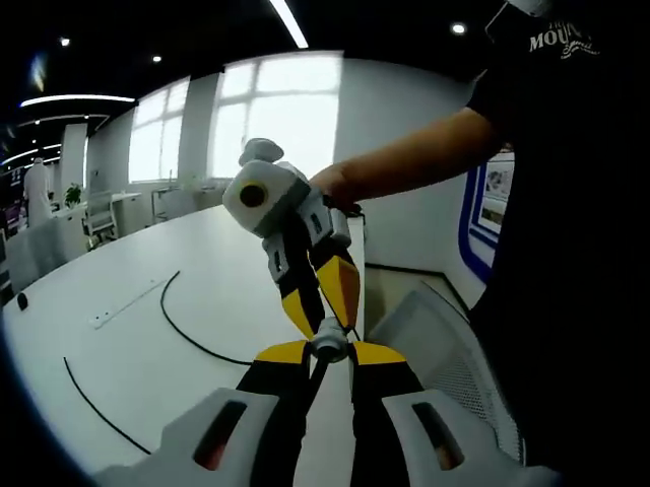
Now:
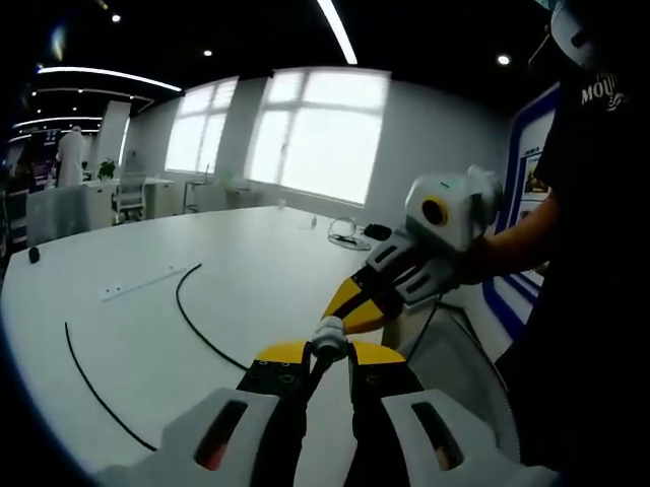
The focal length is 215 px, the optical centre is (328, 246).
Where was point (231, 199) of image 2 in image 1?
[197, 200]
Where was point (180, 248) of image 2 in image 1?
[156, 259]
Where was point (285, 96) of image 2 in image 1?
[239, 89]
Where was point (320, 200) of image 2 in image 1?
hidden
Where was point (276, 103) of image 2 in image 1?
[231, 98]
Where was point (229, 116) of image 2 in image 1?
[185, 117]
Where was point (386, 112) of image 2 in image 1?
[341, 91]
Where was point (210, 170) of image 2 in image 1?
[174, 175]
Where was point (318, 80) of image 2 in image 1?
[270, 69]
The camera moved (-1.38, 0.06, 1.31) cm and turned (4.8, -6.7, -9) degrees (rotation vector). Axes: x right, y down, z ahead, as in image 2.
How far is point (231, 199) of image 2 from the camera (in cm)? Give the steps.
Match in image 1: (197, 200)
Lens distortion: too large to triangulate
Depth by eye ≈ 268.7 cm
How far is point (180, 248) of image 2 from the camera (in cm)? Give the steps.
Match in image 1: (156, 259)
Lens distortion: too large to triangulate
Depth by eye ≈ 67.4 cm
